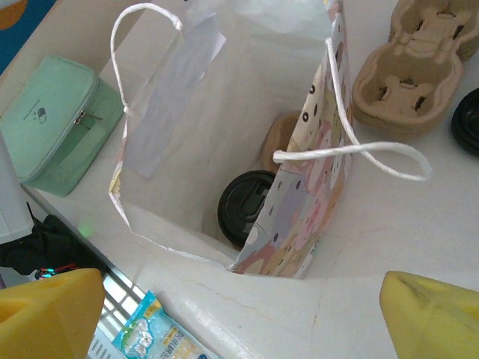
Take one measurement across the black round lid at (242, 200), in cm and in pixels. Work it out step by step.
Actual span ≈ 7.9 cm
Opposite edges: (225, 236), (257, 170)
Apparent span = √((257 - 225)² + (236 - 170)²) = 73 px
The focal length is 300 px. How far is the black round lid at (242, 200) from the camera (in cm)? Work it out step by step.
Distance = focal length · actual span / apparent span = 300 · 7.9 / 73 = 32.5 cm
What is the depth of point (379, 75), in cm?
37.6
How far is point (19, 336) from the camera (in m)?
0.061
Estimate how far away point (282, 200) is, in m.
0.176
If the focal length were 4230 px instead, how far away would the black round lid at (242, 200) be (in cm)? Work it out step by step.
Distance = focal length · actual span / apparent span = 4230 · 7.9 / 73 = 457.8 cm
